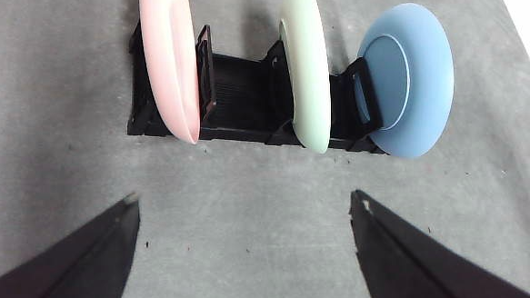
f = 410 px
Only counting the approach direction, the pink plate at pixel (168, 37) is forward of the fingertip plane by 21 centimeters.
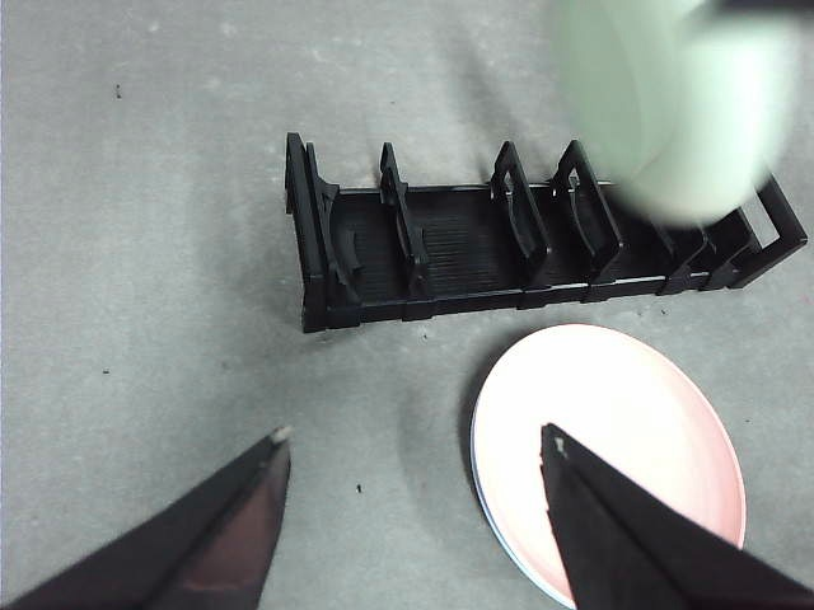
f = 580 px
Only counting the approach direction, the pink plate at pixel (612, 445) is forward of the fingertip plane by 26 centimeters.
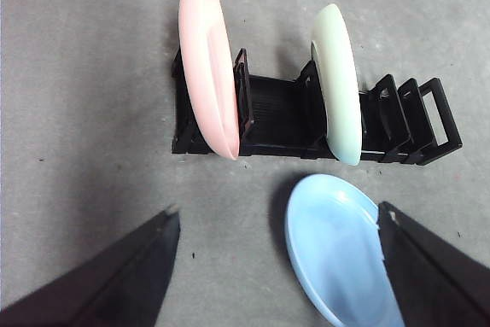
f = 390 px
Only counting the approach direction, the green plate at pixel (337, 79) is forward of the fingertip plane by 27 centimeters.
